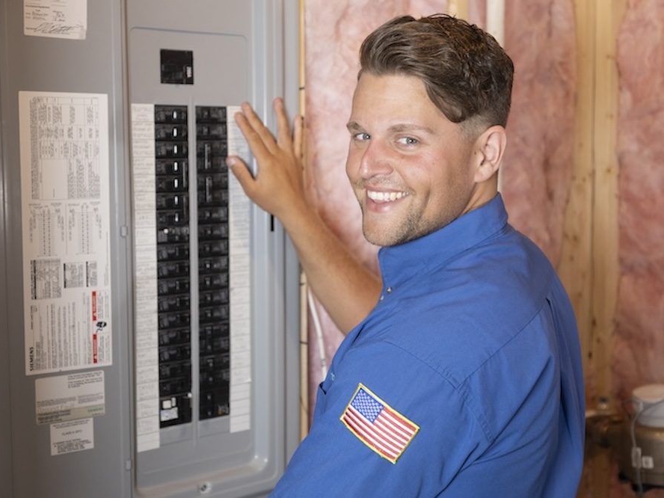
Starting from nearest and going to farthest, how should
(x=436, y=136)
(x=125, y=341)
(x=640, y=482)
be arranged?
1. (x=436, y=136)
2. (x=125, y=341)
3. (x=640, y=482)

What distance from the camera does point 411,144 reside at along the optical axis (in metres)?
1.35

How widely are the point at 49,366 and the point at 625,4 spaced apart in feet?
5.21

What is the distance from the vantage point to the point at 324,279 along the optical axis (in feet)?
5.67

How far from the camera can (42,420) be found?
1.53m

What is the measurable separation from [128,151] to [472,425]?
77cm

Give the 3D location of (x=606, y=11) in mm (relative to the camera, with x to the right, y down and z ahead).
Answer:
(668, -577, 2210)

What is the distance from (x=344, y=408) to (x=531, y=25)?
1246 mm

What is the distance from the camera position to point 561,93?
7.07 feet

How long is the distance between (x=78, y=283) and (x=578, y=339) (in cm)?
84

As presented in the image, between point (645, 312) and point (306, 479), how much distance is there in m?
1.42

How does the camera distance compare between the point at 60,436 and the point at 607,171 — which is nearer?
the point at 60,436

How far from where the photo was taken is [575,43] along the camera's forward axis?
7.11ft

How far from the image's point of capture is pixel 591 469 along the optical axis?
2325mm

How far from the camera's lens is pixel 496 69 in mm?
1355

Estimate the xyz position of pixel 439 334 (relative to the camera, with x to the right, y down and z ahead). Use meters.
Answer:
(0.13, 0.11, 1.14)

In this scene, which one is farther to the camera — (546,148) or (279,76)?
(546,148)

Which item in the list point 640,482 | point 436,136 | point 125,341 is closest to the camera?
point 436,136

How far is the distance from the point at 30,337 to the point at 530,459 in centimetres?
82

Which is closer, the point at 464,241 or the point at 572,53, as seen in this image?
the point at 464,241

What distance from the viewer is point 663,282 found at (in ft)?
7.43

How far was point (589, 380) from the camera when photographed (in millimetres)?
2331

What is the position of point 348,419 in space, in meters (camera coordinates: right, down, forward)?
(0.02, 0.21, 1.14)
